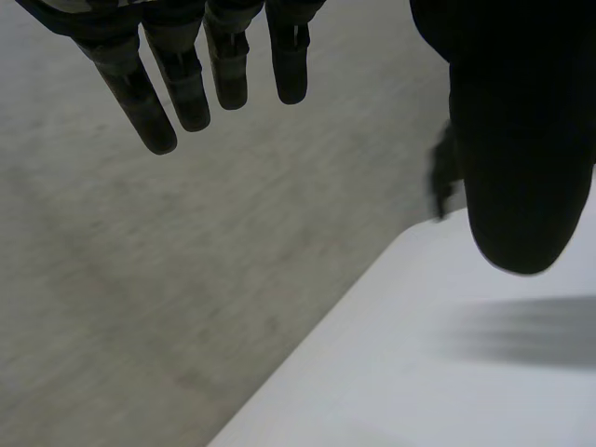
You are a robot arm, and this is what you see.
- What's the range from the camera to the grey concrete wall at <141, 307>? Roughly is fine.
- Depth: 64 cm.
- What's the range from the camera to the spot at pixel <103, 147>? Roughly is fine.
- Depth: 68 cm.
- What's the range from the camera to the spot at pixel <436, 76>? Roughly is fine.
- Depth: 117 cm.
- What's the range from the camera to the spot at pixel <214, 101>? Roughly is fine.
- Depth: 80 cm.
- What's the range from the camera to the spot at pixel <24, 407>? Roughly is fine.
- Depth: 54 cm.
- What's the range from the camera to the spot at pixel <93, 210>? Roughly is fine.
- Depth: 65 cm.
